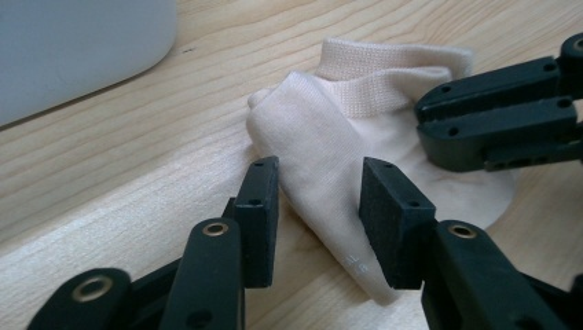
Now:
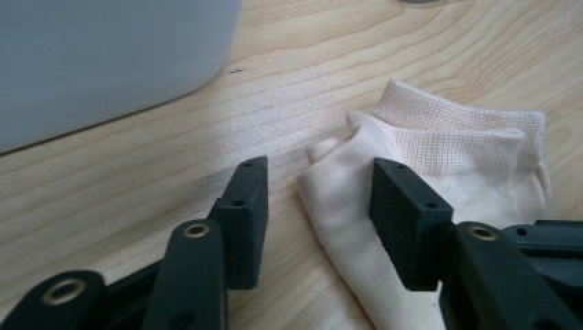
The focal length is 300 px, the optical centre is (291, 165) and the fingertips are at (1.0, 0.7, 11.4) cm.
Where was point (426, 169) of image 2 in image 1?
[365, 113]
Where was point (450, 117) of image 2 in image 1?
[382, 60]
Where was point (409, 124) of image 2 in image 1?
[347, 75]
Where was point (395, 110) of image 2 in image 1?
[332, 66]
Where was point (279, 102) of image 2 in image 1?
[230, 72]
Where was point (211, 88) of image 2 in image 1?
[165, 67]
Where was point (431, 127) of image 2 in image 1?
[366, 73]
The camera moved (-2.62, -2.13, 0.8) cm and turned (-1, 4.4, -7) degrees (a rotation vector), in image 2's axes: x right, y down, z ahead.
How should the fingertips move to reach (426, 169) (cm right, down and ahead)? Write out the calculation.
In image 1: (365, 113)
Lens distortion: small
With the camera's turn undone = (365, 113) rotated by (1, -4.4, 7) degrees = (347, 116)
Disparity in x = 347 - 426 = -79 px
Pixels from centre = 347 - 291 = 56 px
Depth = (focal length * move right - pixels from centre * move ahead) / disparity = (300 * (-2.62) - 56 * 0.8) / (-79) = (-786 - 44.8) / (-79) = -830.8 / (-79) = 10.5 cm
Right of the camera = (x - centre x) * depth / focal length = (426 - 291) * 10.5 / 300 = 4.7 cm
Down from the camera = (y - centre y) * depth / focal length = (169 - 165) * 10.5 / 300 = 0.1 cm
From the fingertips = (right, down, depth) - fingertips = (4.7, 0.1, 10.5) - (1.0, 0.7, 11.4) = (3.7, -0.6, -0.9) cm
Between the fingers? maybe
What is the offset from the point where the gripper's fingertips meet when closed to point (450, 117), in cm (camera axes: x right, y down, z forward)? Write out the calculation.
In image 1: (382, 60)
Lens distortion: small
With the camera's turn undone = (382, 60) rotated by (1, -4.4, 7) degrees = (370, 67)
Disparity in x = 370 - 450 = -80 px
Pixels from centre = 370 - 291 = 79 px
Depth = (focal length * move right - pixels from centre * move ahead) / disparity = (300 * (-2.62) - 79 * 0.8) / (-80) = (-786 - 63.2) / (-80) = -849.2 / (-80) = 10.6 cm
Right of the camera = (x - centre x) * depth / focal length = (450 - 291) * 10.6 / 300 = 5.6 cm
Down from the camera = (y - centre y) * depth / focal length = (117 - 165) * 10.6 / 300 = -1.7 cm
From the fingertips = (right, down, depth) - fingertips = (5.6, -1.7, 10.6) - (1.0, 0.7, 11.4) = (4.6, -2.4, -0.8) cm
Between the fingers? no
